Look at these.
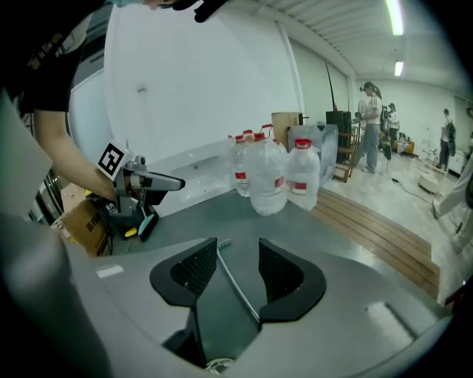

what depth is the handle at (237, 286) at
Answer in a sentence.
Its depth is about 36.5 cm.

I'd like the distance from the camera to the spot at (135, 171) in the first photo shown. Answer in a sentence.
It's about 20.4 cm away.

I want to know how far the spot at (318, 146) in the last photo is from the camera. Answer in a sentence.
The spot at (318, 146) in the last photo sits about 105.4 cm away.

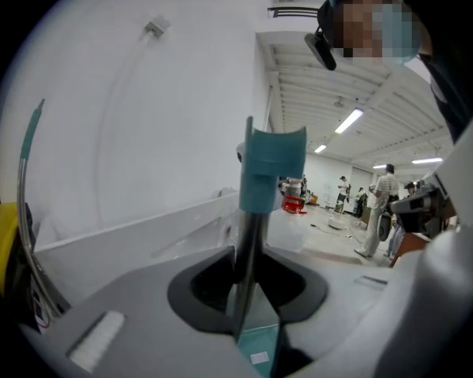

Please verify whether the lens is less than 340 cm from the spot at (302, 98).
Yes

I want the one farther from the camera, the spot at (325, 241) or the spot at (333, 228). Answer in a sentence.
It would be the spot at (333, 228).

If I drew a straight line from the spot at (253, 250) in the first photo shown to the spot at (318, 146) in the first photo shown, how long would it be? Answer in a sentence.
I'd say 124.1 cm.

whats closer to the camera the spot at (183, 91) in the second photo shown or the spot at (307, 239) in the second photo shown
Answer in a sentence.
The spot at (183, 91) in the second photo shown is closer to the camera.

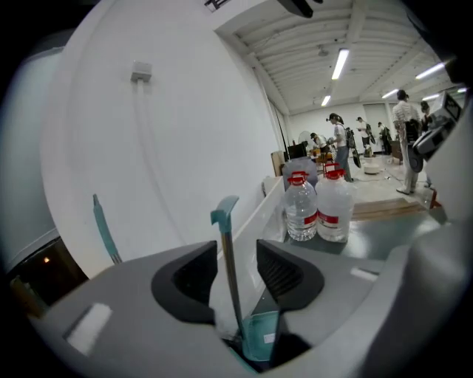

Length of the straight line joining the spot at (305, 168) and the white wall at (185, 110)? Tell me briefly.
Around 154.4 cm, point to point.

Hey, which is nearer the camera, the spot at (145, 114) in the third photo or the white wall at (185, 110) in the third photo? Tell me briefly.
The spot at (145, 114) in the third photo.

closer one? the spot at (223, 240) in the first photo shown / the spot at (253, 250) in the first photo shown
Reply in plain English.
The spot at (253, 250) in the first photo shown, it seems.

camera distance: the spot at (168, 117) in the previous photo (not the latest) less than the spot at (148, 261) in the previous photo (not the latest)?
No

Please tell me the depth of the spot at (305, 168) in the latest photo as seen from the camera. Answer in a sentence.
The depth is 141.5 cm.

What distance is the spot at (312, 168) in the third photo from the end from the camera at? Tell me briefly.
Around 64.4 cm.

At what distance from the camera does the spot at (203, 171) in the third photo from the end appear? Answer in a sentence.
The camera is 101.0 cm from the spot at (203, 171) in the third photo from the end.

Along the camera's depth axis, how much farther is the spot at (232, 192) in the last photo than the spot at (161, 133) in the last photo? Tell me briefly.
32.9 cm.

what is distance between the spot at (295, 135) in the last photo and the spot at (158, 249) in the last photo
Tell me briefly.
approx 619.4 cm

